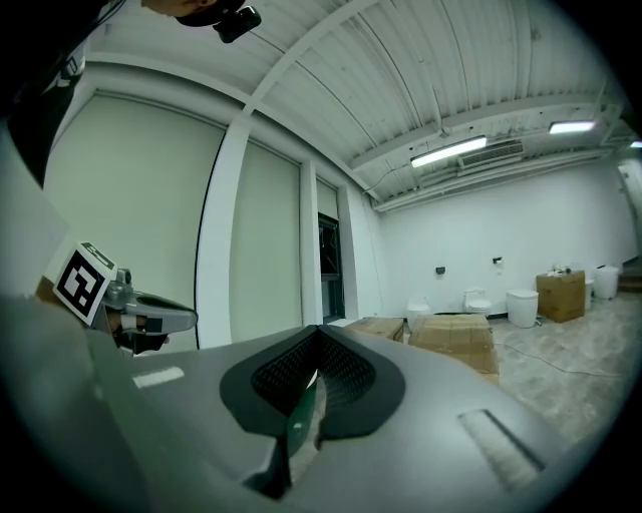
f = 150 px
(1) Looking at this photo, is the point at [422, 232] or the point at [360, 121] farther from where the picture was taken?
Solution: point at [422, 232]
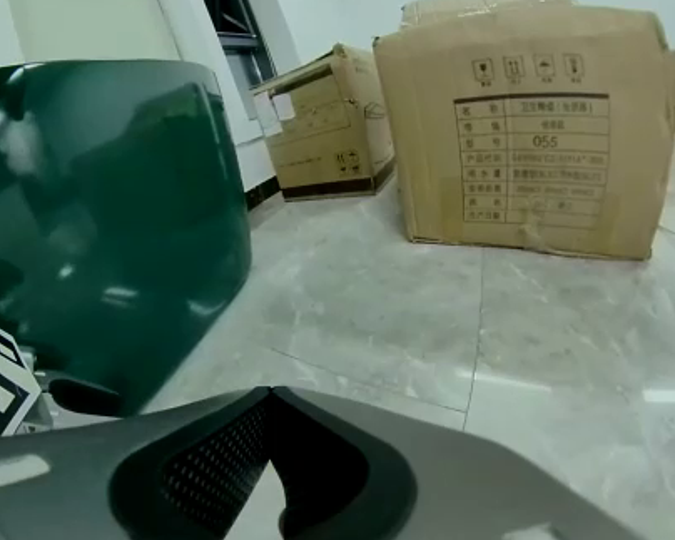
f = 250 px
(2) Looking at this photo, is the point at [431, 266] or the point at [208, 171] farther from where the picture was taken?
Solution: point at [431, 266]
